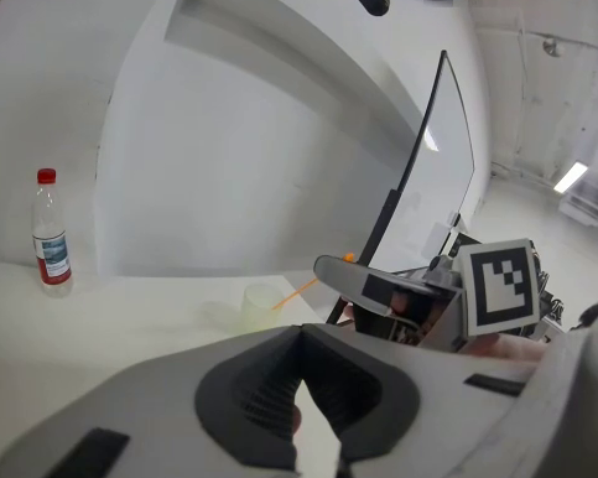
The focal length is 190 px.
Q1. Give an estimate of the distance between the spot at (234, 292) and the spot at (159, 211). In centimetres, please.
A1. ~32.4 centimetres

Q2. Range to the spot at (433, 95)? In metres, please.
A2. ~0.434 metres

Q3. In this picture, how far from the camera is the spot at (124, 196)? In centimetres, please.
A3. ~37.2 centimetres

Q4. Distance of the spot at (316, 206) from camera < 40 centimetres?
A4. nope

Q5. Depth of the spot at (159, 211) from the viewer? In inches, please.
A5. ~17.7 inches

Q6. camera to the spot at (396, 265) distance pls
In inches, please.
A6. ~30.1 inches

